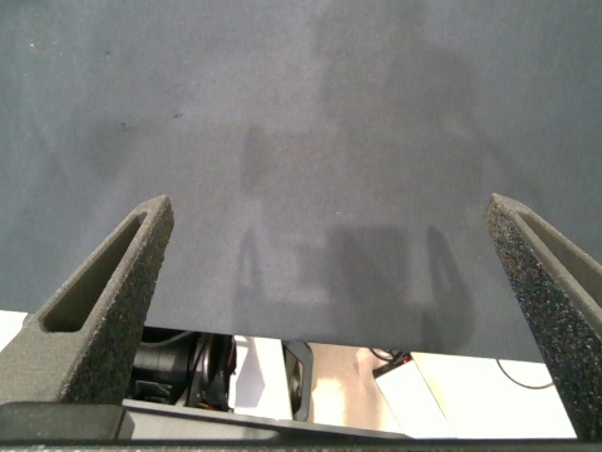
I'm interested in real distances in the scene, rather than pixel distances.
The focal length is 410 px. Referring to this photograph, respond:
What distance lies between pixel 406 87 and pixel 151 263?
0.175m

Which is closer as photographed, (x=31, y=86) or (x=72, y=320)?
(x=72, y=320)

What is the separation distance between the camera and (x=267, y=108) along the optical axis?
231mm

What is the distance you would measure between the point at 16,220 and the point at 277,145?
169 millimetres

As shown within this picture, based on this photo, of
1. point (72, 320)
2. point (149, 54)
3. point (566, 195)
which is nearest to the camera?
point (72, 320)

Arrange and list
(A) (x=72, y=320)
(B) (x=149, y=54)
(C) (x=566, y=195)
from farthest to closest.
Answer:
1. (B) (x=149, y=54)
2. (C) (x=566, y=195)
3. (A) (x=72, y=320)

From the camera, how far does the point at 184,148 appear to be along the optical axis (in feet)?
0.773

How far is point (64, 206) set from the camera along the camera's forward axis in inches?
9.56

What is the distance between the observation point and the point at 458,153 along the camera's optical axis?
0.728 ft

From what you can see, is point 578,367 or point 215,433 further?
point 215,433

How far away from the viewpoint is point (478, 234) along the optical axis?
0.221 meters

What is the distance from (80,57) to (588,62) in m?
0.286

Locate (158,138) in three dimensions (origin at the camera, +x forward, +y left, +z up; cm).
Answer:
(23.7, 8.4, 5.1)

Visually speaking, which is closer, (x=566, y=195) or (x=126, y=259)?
(x=126, y=259)

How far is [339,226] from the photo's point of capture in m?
0.228

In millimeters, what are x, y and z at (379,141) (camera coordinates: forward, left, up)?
(226, -43, 47)

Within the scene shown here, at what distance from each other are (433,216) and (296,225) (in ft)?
0.246

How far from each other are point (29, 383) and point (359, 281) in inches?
7.07

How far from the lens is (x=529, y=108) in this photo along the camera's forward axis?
21.9 cm

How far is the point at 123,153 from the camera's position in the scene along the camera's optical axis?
239 millimetres

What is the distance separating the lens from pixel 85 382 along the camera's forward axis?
7.1cm

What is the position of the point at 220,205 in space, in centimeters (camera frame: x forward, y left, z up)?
(23.4, 4.7, 1.2)

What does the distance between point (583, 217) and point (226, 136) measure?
19.8 centimetres
